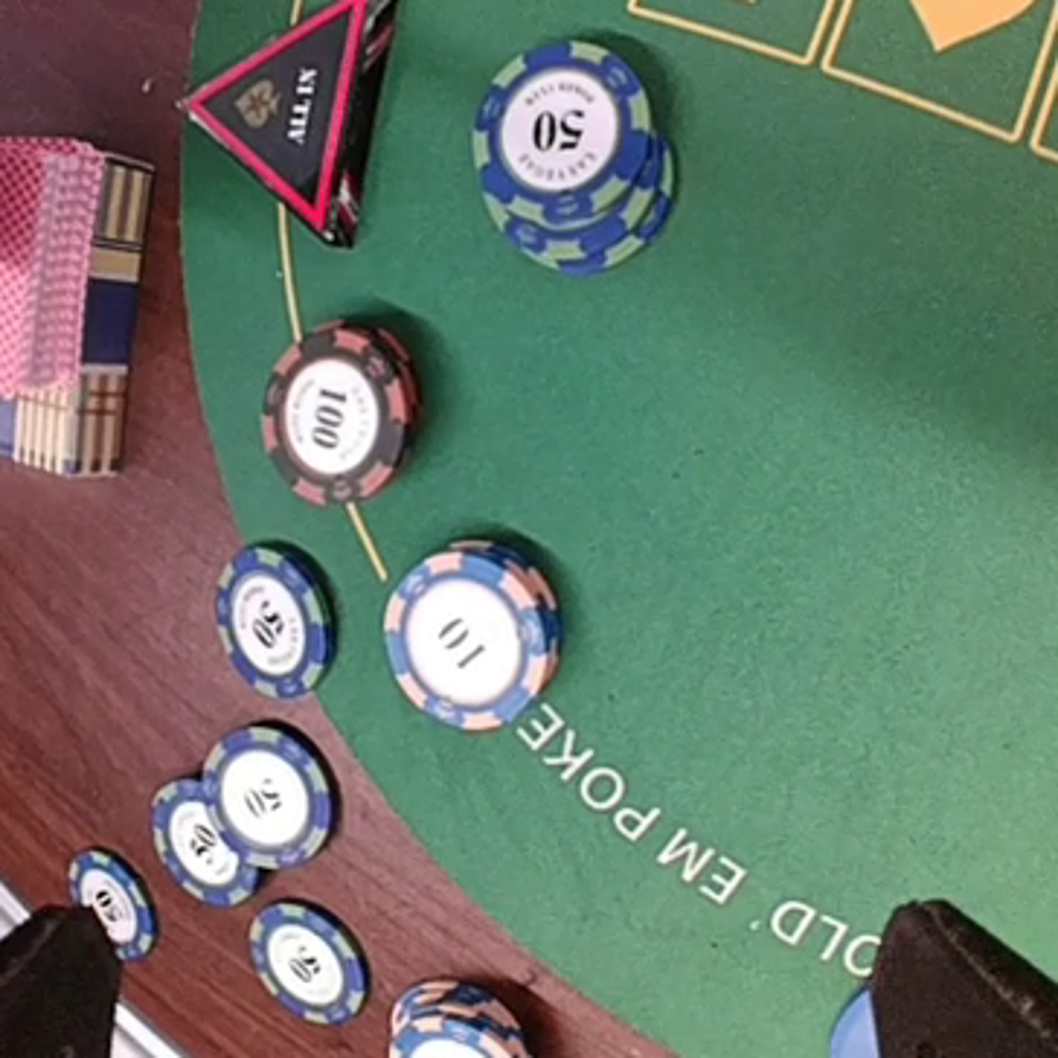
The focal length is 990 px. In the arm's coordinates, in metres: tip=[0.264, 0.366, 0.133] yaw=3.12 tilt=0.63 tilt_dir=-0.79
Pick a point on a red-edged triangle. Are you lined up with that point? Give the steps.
Red-edged triangle: pixel (295, 111)
Where the gripper would land if lowered vertically: (753, 712)
Error right in the image ≈ -0.102 m
Error up in the image ≈ 0.140 m
Image right, in the arm's axes = (cos(yaw), sin(yaw)) = (cos(3.12), sin(3.12)) = (-1.000, 0.022)
Image up, in the arm's axes = (-sin(yaw), cos(yaw)) = (-0.022, -1.000)
Move = error right * image right + error up * image up = -0.102 * (-1.000, 0.022) + 0.140 * (-0.022, -1.000) = (0.099, -0.142) m
Goal = tip + move = (0.264, 0.366) + (0.099, -0.142) = (0.363, 0.224) m
Length of the move = sqrt(0.099^2 + (-0.142)^2) = 0.173 m
Lined up (within 0.02 m)? 0.173 >= 0.02, so no
